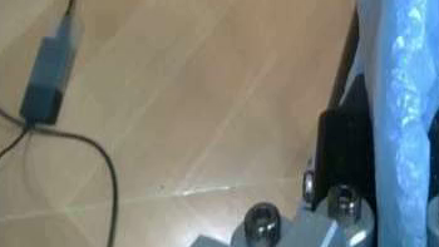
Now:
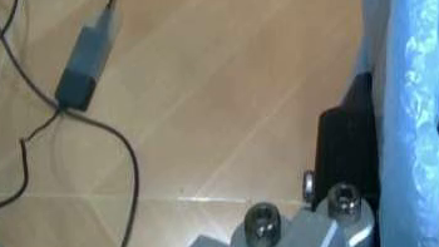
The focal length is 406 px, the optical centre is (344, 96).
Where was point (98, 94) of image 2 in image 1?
[66, 105]
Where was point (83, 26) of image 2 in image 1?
[43, 38]
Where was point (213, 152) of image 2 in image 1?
[191, 144]
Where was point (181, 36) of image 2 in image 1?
[146, 32]
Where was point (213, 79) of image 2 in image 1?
[184, 70]
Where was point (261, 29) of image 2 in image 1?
[229, 11]
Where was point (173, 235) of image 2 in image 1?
[157, 233]
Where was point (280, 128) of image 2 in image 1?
[257, 109]
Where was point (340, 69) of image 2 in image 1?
[313, 39]
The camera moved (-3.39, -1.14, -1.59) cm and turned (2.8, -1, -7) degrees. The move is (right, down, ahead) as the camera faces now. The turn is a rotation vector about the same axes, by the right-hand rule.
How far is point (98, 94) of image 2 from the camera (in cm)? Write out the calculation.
Same point in image 1: (66, 105)
Lens distortion: small
With the camera's turn undone = (66, 105) rotated by (-2.8, 1, 7) degrees = (76, 91)
Disparity in x = 76 − 98 = -22 px
Pixels from centre = 76 − 344 = -268 px
Depth = (focal length × move right − pixels from centre × move ahead) / disparity = (406 × (-3.39) − (-268) × (-1.59)) / (-22) = (-1376.34 − 426.12) / (-22) = -1802.46 / (-22) = 81.9 cm
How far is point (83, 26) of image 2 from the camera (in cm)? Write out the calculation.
Same point in image 1: (43, 38)
Lens distortion: small, but non-square pixels can throw off triangulation
Depth by eye ≈ 85.6 cm
